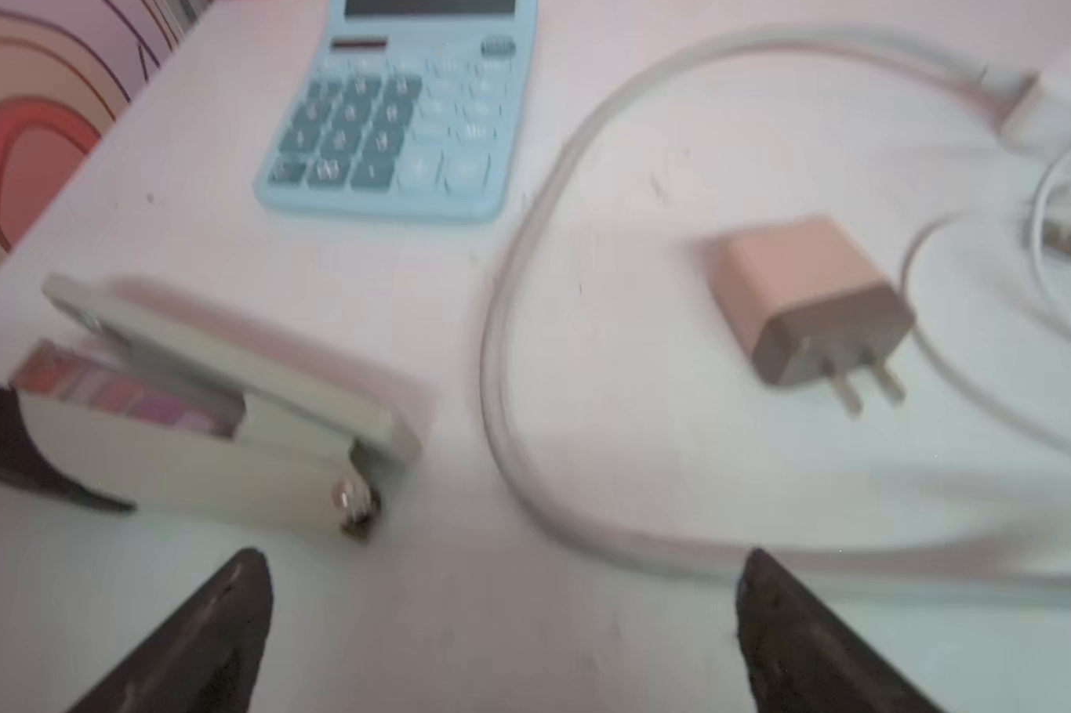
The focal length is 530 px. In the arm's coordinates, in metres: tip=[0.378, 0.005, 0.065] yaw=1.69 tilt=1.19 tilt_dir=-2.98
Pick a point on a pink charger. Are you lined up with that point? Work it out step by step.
Pink charger: pixel (808, 301)
Where the gripper would land if lowered straight down: (515, 637)
Gap right in the picture ≈ 0.094 m
Gap up in the picture ≈ 0.077 m
Picture right, in the arm's axes = (cos(yaw), sin(yaw)) = (cos(1.69), sin(1.69)) = (-0.119, 0.993)
Picture up, in the arm's axes = (-sin(yaw), cos(yaw)) = (-0.993, -0.119)
Move = gap right × picture right + gap up × picture up = 0.094 × (-0.119, 0.993) + 0.077 × (-0.993, -0.119) = (-0.088, 0.084) m
Goal = tip + move = (0.378, 0.005) + (-0.088, 0.084) = (0.290, 0.089) m
Length of the move = √((-0.088)² + 0.084²) = 0.122 m
Lined up (within 0.02 m)? 0.122 ≥ 0.02, so no
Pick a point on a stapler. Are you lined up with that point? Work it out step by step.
Stapler: pixel (196, 414)
Where the gripper would land if lowered straight down: (515, 637)
Gap right in the picture ≈ -0.092 m
Gap up in the picture ≈ 0.049 m
Picture right, in the arm's axes = (cos(yaw), sin(yaw)) = (cos(1.69), sin(1.69)) = (-0.119, 0.993)
Picture up, in the arm's axes = (-sin(yaw), cos(yaw)) = (-0.993, -0.119)
Move = gap right × picture right + gap up × picture up = -0.092 × (-0.119, 0.993) + 0.049 × (-0.993, -0.119) = (-0.038, -0.097) m
Goal = tip + move = (0.378, 0.005) + (-0.038, -0.097) = (0.340, -0.092) m
Length of the move = √((-0.038)² + (-0.097)²) = 0.104 m
Lined up (within 0.02 m)? 0.104 ≥ 0.02, so no
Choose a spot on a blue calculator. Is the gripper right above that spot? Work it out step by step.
Blue calculator: pixel (400, 91)
Where the gripper would land if lowered straight down: (515, 637)
Gap right in the picture ≈ -0.049 m
Gap up in the picture ≈ 0.207 m
Picture right, in the arm's axes = (cos(yaw), sin(yaw)) = (cos(1.69), sin(1.69)) = (-0.119, 0.993)
Picture up, in the arm's axes = (-sin(yaw), cos(yaw)) = (-0.993, -0.119)
Move = gap right × picture right + gap up × picture up = -0.049 × (-0.119, 0.993) + 0.207 × (-0.993, -0.119) = (-0.200, -0.073) m
Goal = tip + move = (0.378, 0.005) + (-0.200, -0.073) = (0.178, -0.068) m
Length of the move = √((-0.200)² + (-0.073)²) = 0.213 m
Lined up (within 0.02 m)? 0.213 ≥ 0.02, so no
